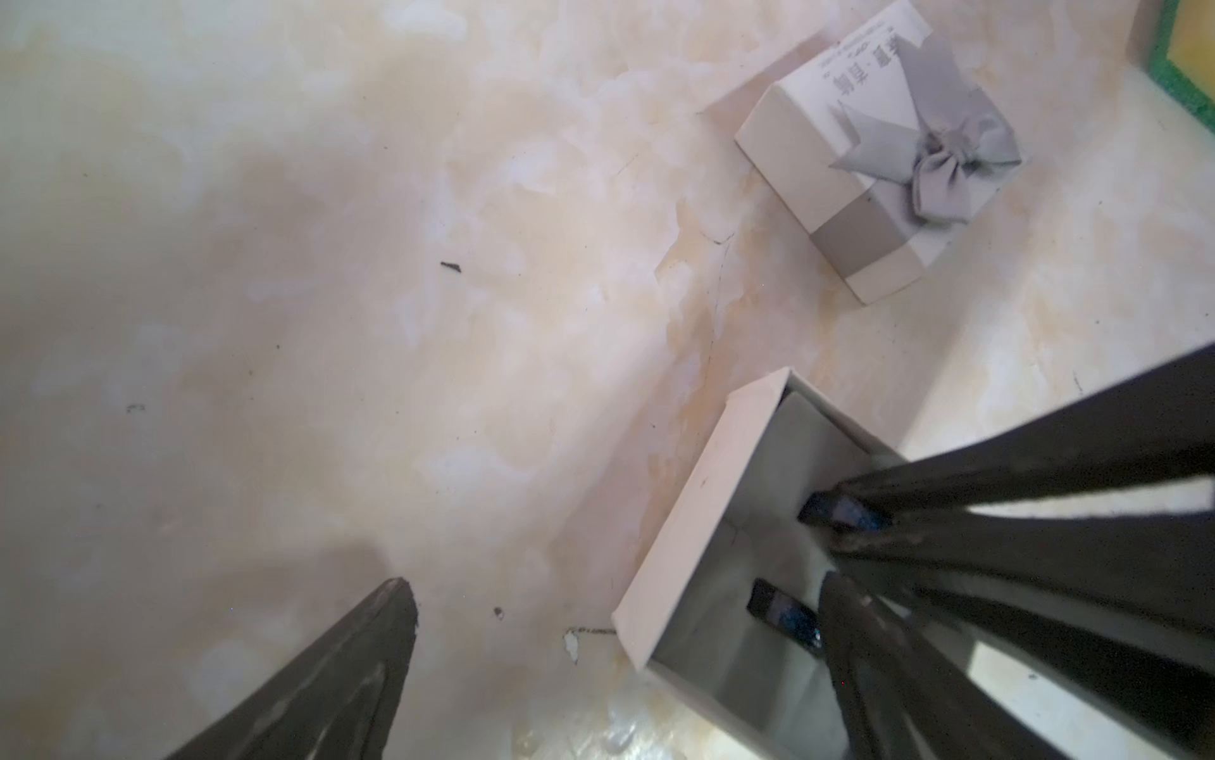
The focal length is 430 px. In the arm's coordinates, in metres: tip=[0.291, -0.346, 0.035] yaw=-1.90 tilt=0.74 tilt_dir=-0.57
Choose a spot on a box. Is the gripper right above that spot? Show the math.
Box: at (696, 501)
Spot straight below the gripper: (595, 579)
Offset right in the image ≈ 0.025 m
Offset up in the image ≈ 0.020 m
Image right, in the arm's axes = (cos(yaw), sin(yaw)) = (cos(-1.90), sin(-1.90)) = (-0.323, -0.946)
Image up, in the arm's axes = (-sin(yaw), cos(yaw)) = (0.946, -0.323)
Move = offset right · image right + offset up · image up = 0.025 · (-0.323, -0.946) + 0.020 · (0.946, -0.323) = (0.011, -0.030) m
Goal = tip + move = (0.291, -0.346) + (0.011, -0.030) = (0.302, -0.376) m
Length of the move = √(0.011² + (-0.030)²) = 0.032 m
Lined up (within 0.02 m)? 0.032 ≥ 0.02, so no
